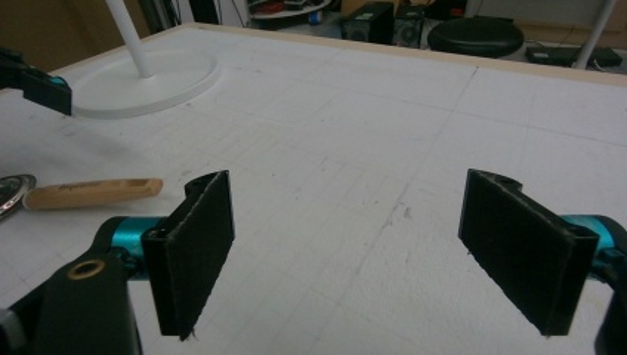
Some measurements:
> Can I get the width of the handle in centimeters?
I'd put it at 2cm.
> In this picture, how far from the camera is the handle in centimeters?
Roughly 25cm.
